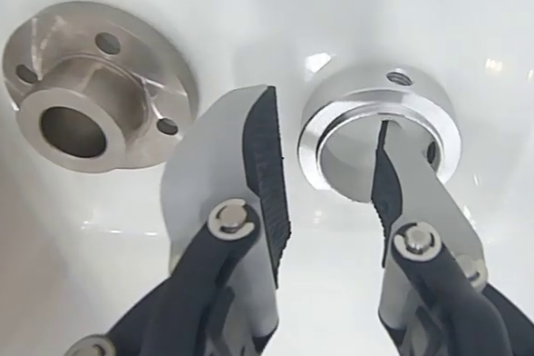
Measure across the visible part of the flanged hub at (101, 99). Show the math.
Actual size ≈ 4.6 cm
Opposite edges: (89, 2), (111, 170)
Size in the image = √((111 − 89)² + (170 − 2)²) = 169 px
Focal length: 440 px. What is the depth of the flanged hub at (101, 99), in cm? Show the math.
Distance from the camera = focal length × actual size / size in the image = 440 × 4.6 / 169 = 12.0 cm
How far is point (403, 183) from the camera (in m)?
0.106
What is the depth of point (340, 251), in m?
0.180
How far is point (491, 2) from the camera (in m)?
0.114
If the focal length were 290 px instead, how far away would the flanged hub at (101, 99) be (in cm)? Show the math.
Distance from the camera = focal length × actual size / size in the image = 290 × 4.6 / 169 = 7.9 cm
